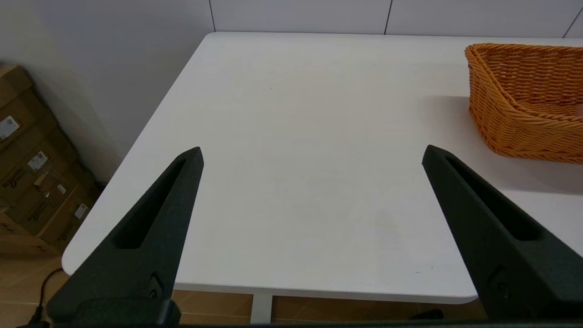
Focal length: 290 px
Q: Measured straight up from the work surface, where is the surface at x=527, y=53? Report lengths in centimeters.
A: 8.3
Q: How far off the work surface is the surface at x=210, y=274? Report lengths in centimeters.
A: 0.0
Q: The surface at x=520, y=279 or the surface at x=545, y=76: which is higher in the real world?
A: surface at x=520, y=279
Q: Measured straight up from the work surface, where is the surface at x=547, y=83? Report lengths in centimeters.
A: 4.3
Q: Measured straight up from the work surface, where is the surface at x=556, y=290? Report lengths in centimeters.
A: 20.8
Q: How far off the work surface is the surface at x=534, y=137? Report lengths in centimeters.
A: 5.1
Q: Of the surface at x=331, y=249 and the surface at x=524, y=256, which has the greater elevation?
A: surface at x=524, y=256
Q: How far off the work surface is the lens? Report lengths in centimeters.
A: 27.1
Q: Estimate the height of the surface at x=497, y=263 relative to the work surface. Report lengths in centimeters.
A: 19.6
